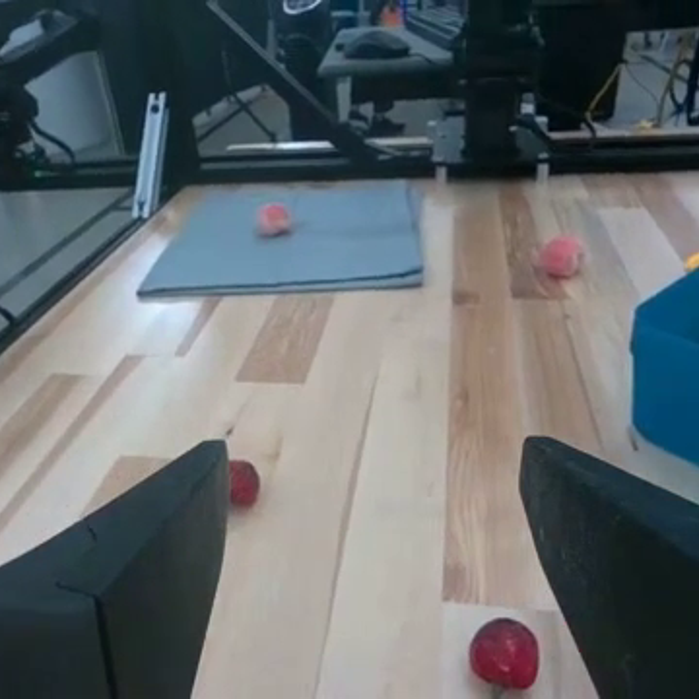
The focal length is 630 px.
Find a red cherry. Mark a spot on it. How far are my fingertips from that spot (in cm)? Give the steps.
Where the fingertips would meet: pixel (377, 459), depth ~ 10.9 cm
Red cherry: pixel (505, 643), depth ~ 21.6 cm
Ahead = object depth - fingertip depth = 21.6 - 10.9 = 10.7 cm
Right of the fingertips ~ 5.5 cm
Down from the fingertips ~ 8.2 cm
Total distance = sqrt(ahead**2 + right**2 + down**2) = sqrt(10.7**2 + 5.5**2 + 8.2**2) = 14.6 cm
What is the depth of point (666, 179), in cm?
63.7
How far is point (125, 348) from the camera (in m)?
0.442
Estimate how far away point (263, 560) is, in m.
0.278
